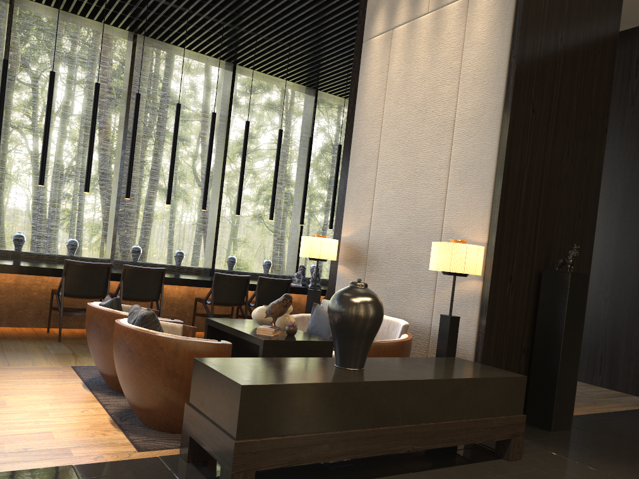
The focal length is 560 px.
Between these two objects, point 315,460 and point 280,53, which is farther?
point 280,53

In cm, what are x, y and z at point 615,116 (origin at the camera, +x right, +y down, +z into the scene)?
(348, -144, 667)

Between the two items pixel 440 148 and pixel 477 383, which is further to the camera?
pixel 440 148

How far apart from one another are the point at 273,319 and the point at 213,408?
142 centimetres

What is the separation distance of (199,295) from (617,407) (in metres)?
4.90

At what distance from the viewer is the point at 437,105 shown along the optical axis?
15.9 feet

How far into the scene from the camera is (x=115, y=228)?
306 inches

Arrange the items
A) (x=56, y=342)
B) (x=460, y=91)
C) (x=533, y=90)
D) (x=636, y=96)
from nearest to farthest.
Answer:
(x=533, y=90)
(x=460, y=91)
(x=56, y=342)
(x=636, y=96)

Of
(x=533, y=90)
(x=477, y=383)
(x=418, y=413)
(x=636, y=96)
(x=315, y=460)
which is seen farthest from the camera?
(x=636, y=96)

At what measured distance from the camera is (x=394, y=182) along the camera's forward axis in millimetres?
5200

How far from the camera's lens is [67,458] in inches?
104

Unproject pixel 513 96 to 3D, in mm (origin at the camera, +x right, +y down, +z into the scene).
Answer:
(1419, -1048, 4169)

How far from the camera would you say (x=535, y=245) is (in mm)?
4379

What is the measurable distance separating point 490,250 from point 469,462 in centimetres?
160

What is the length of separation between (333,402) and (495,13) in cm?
337

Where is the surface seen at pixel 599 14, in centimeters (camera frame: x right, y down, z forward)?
(230, -184, 472)

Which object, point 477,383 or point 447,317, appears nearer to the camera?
point 477,383

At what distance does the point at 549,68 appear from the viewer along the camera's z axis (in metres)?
4.39

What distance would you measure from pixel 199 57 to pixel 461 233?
561 cm

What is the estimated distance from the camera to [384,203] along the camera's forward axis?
208 inches

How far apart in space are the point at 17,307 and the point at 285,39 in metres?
4.71

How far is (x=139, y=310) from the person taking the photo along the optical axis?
330 cm

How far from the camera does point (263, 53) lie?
26.7 feet
